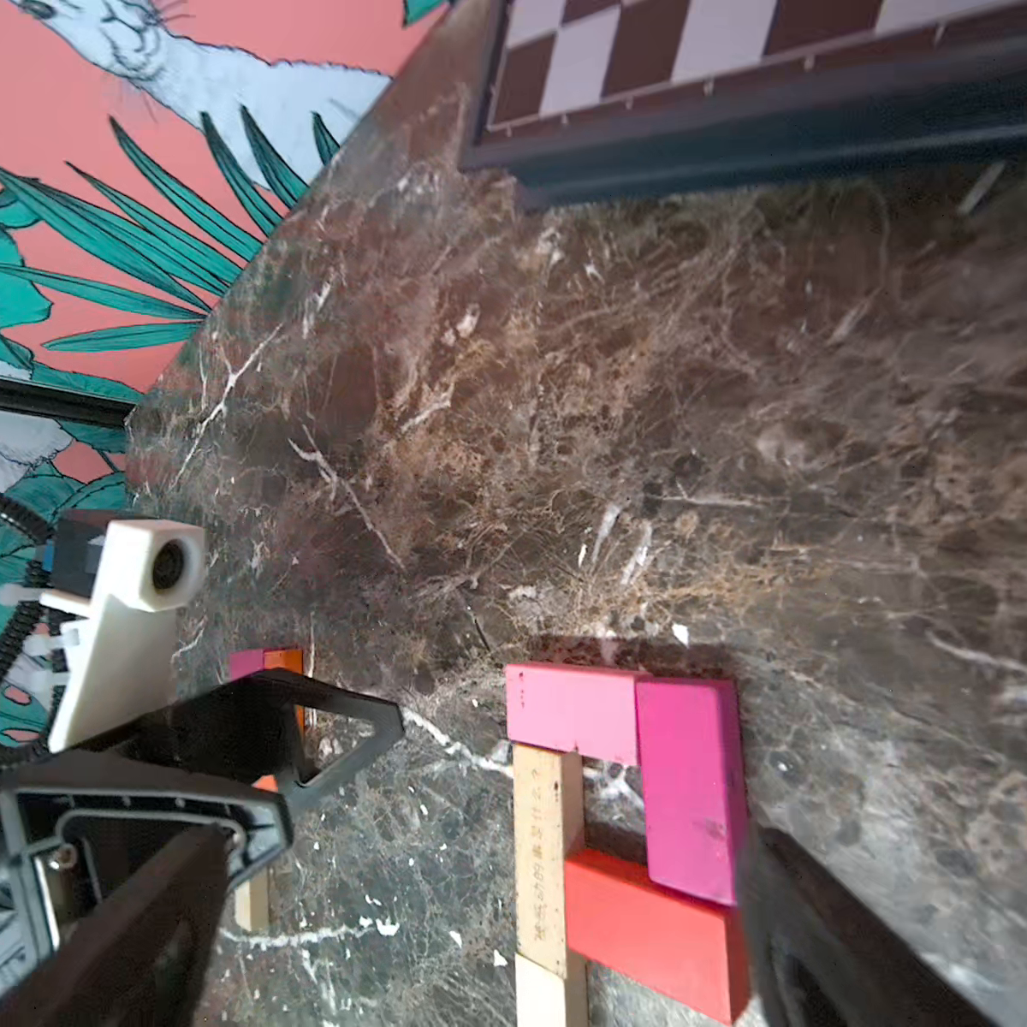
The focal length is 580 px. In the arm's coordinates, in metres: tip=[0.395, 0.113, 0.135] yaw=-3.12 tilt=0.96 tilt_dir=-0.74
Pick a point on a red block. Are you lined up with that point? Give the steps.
Red block: pixel (650, 933)
Where the gripper would land if lowered vertically: (764, 744)
Error right in the picture ≈ -0.034 m
Error up in the picture ≈ -0.059 m
Picture right, in the arm's axes = (cos(yaw), sin(yaw)) = (cos(-3.12), sin(-3.12)) = (-1.000, -0.022)
Picture up, in the arm's axes = (-sin(yaw), cos(yaw)) = (0.022, -1.000)
Move = error right × picture right + error up × picture up = -0.034 × (-1.000, -0.022) + (-0.059) × (0.022, -1.000) = (0.033, 0.060) m
New position = tip + move = (0.395, 0.113) + (0.033, 0.060) = (0.428, 0.173) m
Distance to move = √(0.033² + 0.060²) = 0.068 m
Lined up (within 0.02 m)? 0.068 ≥ 0.02, so no
